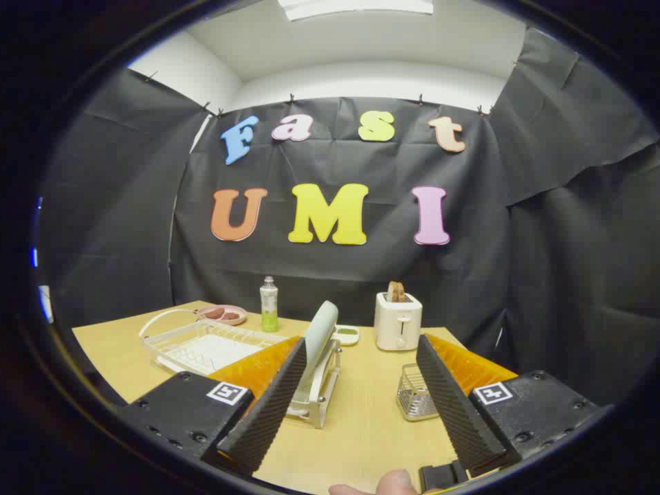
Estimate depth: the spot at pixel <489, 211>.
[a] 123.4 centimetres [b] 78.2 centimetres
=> [b] 78.2 centimetres
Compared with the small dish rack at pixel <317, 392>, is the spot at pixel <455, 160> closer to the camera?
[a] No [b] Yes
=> [a] No
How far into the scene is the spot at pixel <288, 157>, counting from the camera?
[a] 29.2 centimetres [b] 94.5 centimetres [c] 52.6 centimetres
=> [b] 94.5 centimetres
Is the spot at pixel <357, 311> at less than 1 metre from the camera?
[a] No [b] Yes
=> [b] Yes
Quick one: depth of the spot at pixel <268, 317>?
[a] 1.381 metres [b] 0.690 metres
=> [b] 0.690 metres
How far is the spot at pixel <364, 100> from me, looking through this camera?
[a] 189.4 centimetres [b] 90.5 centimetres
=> [b] 90.5 centimetres
